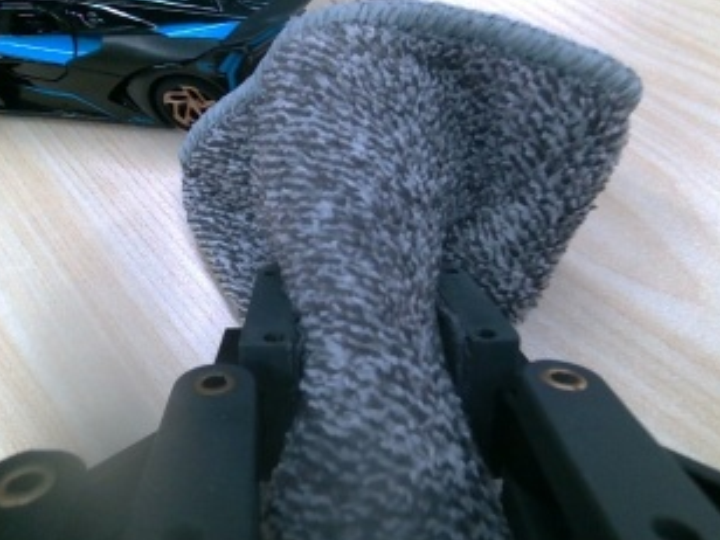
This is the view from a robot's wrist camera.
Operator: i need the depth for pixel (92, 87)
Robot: About 137 millimetres from the camera.
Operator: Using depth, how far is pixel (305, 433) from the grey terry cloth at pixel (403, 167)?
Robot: They're about 45 millimetres apart.
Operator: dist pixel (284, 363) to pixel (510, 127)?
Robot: About 57 millimetres, straight-line.
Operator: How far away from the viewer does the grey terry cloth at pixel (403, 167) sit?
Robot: Close to 86 millimetres.
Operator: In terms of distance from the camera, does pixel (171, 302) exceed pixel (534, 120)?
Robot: yes
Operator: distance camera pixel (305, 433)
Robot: That's 69 millimetres.
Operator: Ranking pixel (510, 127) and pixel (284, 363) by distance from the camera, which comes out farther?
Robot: Pixel (510, 127), I'd say.
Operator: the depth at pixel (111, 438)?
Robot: 108 millimetres, roughly.
